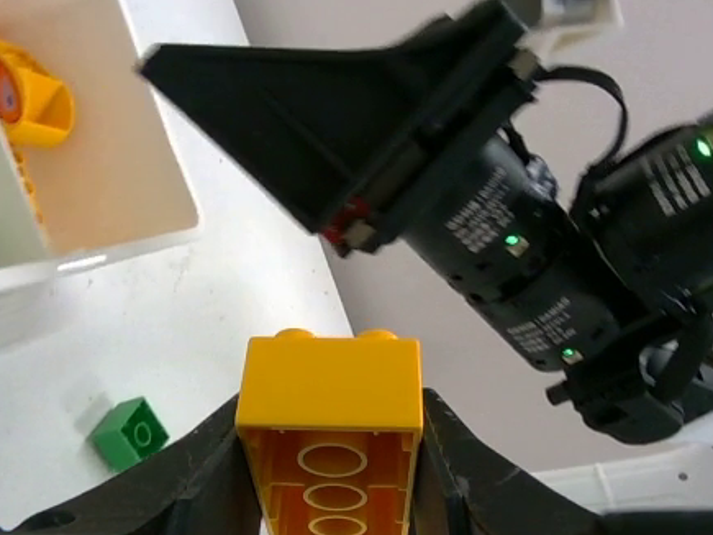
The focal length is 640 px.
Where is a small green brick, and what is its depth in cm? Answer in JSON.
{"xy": [128, 435], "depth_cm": 35.4}
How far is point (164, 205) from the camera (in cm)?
34.2
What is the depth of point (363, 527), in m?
0.141
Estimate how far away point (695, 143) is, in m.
0.217
